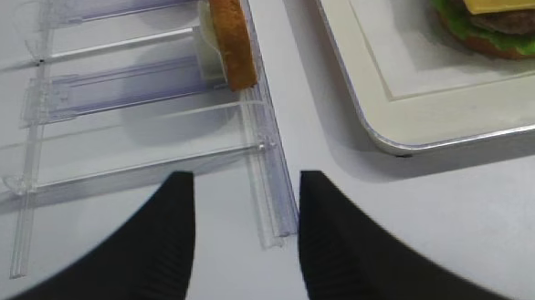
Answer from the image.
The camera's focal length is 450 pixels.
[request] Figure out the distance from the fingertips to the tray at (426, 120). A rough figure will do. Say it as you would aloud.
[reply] Nine inches.
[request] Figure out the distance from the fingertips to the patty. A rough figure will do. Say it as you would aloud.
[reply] Eleven inches.
